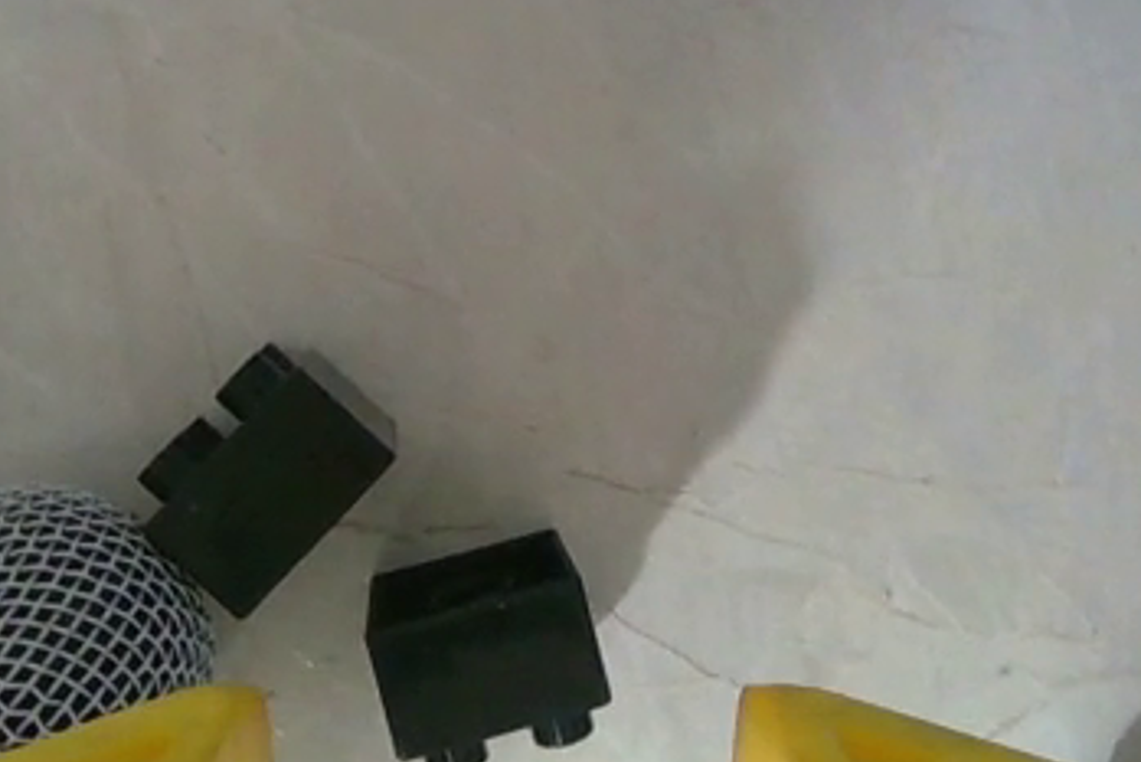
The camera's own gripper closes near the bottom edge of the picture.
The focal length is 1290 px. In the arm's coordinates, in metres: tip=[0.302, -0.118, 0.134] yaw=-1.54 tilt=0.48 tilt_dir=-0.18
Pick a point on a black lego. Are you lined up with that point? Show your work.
Black lego: at (485, 649)
Where the gripper would land: (419, 499)
Gap right in the picture ≈ 0.008 m
Gap up in the picture ≈ -0.016 m
Picture right, in the arm's axes = (cos(yaw), sin(yaw)) = (cos(-1.54), sin(-1.54)) = (0.031, -1.000)
Picture up, in the arm's axes = (-sin(yaw), cos(yaw)) = (1.000, 0.031)
Move = gap right * picture right + gap up * picture up = 0.008 * (0.031, -1.000) + (-0.016) * (1.000, 0.031) = (-0.016, -0.008) m
New position = tip + move = (0.302, -0.118) + (-0.016, -0.008) = (0.286, -0.126) m
Length of the move = sqrt((-0.016)^2 + (-0.008)^2) = 0.018 m
Lined up (within 0.02 m)? 0.018 < 0.02, so yes
